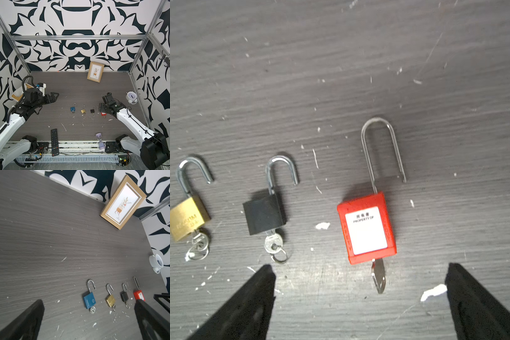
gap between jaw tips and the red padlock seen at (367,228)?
70 mm

